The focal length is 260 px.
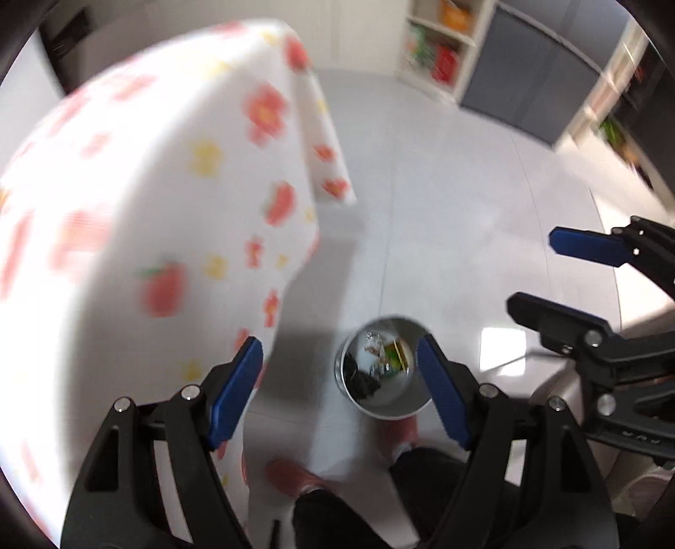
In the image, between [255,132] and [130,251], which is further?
[255,132]

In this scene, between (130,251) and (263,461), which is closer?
(130,251)

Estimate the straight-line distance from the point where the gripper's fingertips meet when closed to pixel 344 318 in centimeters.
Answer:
67.4

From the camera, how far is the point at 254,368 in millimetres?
106

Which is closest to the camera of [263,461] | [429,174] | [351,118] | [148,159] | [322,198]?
[148,159]

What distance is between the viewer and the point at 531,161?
1.159m

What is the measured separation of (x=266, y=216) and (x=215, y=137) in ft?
0.373

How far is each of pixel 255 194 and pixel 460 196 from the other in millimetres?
1031

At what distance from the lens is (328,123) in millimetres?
304

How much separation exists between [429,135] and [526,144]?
80.2 cm

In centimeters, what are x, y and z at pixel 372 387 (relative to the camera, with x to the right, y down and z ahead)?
(9.6, 31.8, 67.9)

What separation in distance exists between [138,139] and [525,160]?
1.737m

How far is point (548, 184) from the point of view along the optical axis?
3.612 feet

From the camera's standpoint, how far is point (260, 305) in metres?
0.282

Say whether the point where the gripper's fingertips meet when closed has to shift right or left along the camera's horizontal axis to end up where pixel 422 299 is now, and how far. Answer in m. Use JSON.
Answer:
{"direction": "right", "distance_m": 0.281}

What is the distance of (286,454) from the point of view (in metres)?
0.641

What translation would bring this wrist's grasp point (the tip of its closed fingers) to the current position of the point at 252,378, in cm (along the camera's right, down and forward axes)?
(-3.8, 1.1, -2.8)

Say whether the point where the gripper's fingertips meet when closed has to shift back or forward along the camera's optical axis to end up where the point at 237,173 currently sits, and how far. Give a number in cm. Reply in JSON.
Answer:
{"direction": "forward", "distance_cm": 3.3}

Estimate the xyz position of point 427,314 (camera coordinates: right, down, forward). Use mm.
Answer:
(293, 131, 812)

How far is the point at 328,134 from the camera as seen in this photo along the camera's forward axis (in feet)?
1.054

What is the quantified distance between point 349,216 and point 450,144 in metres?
0.727

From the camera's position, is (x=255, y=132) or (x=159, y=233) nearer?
(x=159, y=233)

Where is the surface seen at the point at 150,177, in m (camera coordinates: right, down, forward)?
(-0.083, -0.043, 0.086)

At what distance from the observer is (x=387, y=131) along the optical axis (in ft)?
3.673

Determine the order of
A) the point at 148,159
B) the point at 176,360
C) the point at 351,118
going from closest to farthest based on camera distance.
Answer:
1. the point at 148,159
2. the point at 176,360
3. the point at 351,118

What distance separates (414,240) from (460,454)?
0.787 m

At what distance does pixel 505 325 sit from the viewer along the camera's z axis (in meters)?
0.809
